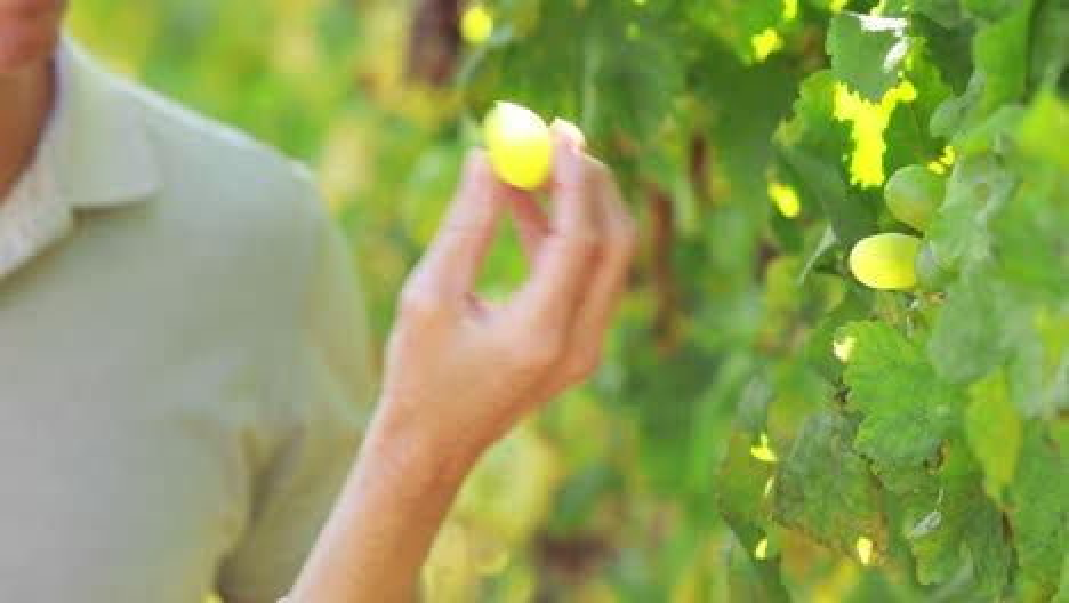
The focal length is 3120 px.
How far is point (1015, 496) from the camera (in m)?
0.777
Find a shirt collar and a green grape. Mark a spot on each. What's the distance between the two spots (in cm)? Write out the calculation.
Shirt collar: pixel (97, 135), depth ≈ 119.1 cm
Green grape: pixel (519, 145), depth ≈ 90.4 cm
Difference in the image plane ≈ 16.4 cm
Depth difference = 119.1 − 90.4 = 28.7 cm
Distance = √(difference in the image plane² + depth difference²) = √(16.4² + 28.7²) = 33.1 cm
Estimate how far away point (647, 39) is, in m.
1.029
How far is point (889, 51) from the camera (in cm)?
83.5
